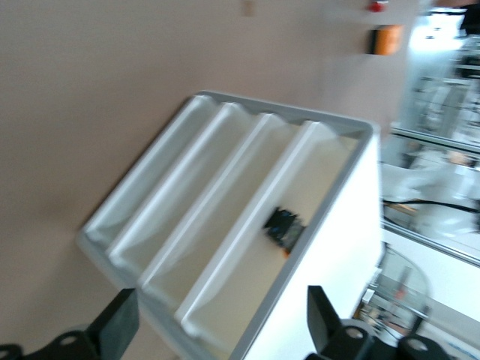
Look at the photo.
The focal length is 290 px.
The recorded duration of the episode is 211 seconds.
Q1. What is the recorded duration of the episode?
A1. 211 seconds

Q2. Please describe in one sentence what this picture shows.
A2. A white ridged container with a grey rim holds a small dark object, with black gripper fingers at the bottom edge and a cluttered, blurry background at the right.

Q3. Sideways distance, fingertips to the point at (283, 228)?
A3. Right: 0.06 meters.

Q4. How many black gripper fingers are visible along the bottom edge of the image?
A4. Two fingers

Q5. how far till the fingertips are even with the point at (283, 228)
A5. Roughly 0.16 meters.

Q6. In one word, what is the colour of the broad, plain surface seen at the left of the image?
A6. Brown

